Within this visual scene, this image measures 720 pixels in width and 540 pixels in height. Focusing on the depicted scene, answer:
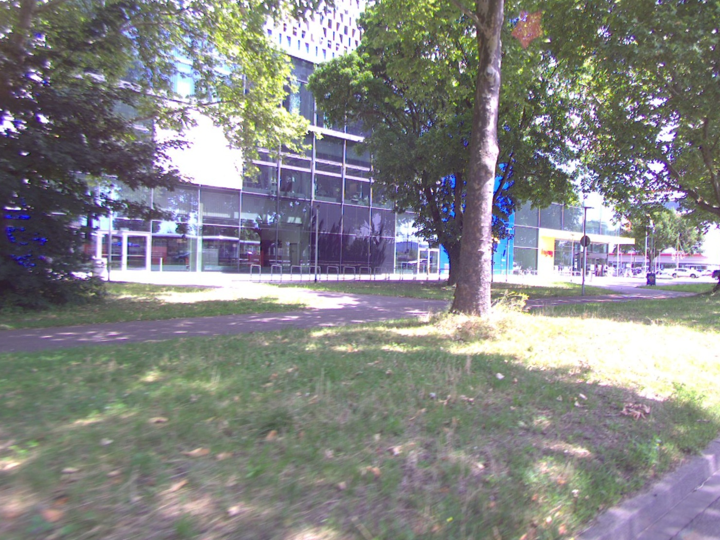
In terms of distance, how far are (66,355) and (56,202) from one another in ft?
26.4

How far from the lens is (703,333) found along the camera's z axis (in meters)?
8.45

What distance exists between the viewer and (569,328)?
27.3 feet

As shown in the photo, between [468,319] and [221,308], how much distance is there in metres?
8.40

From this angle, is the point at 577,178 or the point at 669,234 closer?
the point at 577,178

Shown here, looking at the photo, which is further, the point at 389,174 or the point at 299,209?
the point at 299,209

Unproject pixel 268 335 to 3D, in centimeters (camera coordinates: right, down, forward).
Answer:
(-151, 106, 823)

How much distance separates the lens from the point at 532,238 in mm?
76334

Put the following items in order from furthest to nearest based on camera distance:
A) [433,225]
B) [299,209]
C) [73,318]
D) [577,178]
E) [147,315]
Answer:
[299,209] > [577,178] > [433,225] > [147,315] > [73,318]

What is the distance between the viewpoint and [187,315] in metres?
12.9

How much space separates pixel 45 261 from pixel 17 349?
8.45 m

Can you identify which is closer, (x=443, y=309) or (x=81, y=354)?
(x=81, y=354)

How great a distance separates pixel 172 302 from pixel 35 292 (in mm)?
3547

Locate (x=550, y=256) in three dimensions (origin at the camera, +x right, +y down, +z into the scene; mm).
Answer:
(22103, -1505, 54432)

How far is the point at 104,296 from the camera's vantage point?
1665 centimetres

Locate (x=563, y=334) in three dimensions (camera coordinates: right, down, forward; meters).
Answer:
(3.43, 1.04, 7.91)

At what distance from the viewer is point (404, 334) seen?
769cm

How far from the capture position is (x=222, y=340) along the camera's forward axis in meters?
7.67

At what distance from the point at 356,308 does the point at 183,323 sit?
5516 mm

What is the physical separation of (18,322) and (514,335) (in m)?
11.1

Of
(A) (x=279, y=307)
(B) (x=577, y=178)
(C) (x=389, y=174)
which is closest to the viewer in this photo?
(A) (x=279, y=307)

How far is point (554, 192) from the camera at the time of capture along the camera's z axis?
33.2 metres

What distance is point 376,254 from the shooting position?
3890 centimetres
